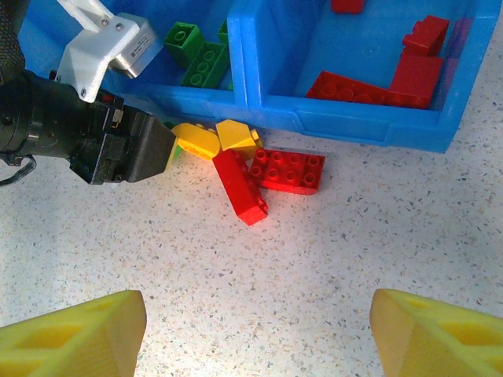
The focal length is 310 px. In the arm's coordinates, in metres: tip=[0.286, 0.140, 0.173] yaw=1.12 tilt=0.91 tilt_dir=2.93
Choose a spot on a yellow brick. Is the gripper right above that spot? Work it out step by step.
Yellow brick: pixel (236, 137)
Going straight down, the gripper lands at: (318, 318)
Offset right in the image ≈ -0.056 m
Offset up in the image ≈ 0.153 m
Image right, in the arm's axes = (cos(yaw), sin(yaw)) = (cos(1.12), sin(1.12)) = (0.436, 0.900)
Image up, in the arm's axes = (-sin(yaw), cos(yaw)) = (-0.900, 0.436)
Move = offset right × image right + offset up × image up = -0.056 × (0.436, 0.900) + 0.153 × (-0.900, 0.436) = (-0.162, 0.016) m
Goal = tip + move = (0.286, 0.140) + (-0.162, 0.016) = (0.124, 0.156) m
Length of the move = √((-0.162)² + 0.016²) = 0.163 m
Lined up (within 0.02 m)? 0.163 ≥ 0.02, so no
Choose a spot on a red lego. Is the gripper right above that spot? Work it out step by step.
Red lego: pixel (248, 204)
Going straight down, the gripper lands at: (318, 318)
Offset right in the image ≈ -0.045 m
Offset up in the image ≈ 0.087 m
Image right, in the arm's axes = (cos(yaw), sin(yaw)) = (cos(1.12), sin(1.12)) = (0.436, 0.900)
Image up, in the arm's axes = (-sin(yaw), cos(yaw)) = (-0.900, 0.436)
Move = offset right × image right + offset up × image up = -0.045 × (0.436, 0.900) + 0.087 × (-0.900, 0.436) = (-0.098, -0.003) m
Goal = tip + move = (0.286, 0.140) + (-0.098, -0.003) = (0.188, 0.137) m
Length of the move = √((-0.098)² + (-0.003)²) = 0.098 m
Lined up (within 0.02 m)? 0.098 ≥ 0.02, so no
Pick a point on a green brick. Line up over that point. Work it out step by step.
Green brick: pixel (184, 39)
Going straight down, the gripper lands at: (318, 318)
Offset right in the image ≈ -0.112 m
Offset up in the image ≈ 0.279 m
Image right, in the arm's axes = (cos(yaw), sin(yaw)) = (cos(1.12), sin(1.12)) = (0.436, 0.900)
Image up, in the arm's axes = (-sin(yaw), cos(yaw)) = (-0.900, 0.436)
Move = offset right × image right + offset up × image up = -0.112 × (0.436, 0.900) + 0.279 × (-0.900, 0.436) = (-0.300, 0.021) m
Goal = tip + move = (0.286, 0.140) + (-0.300, 0.021) = (-0.014, 0.161) m
Length of the move = √((-0.300)² + 0.021²) = 0.301 m
Already lined up (within 0.02 m)? 0.301 ≥ 0.02, so no
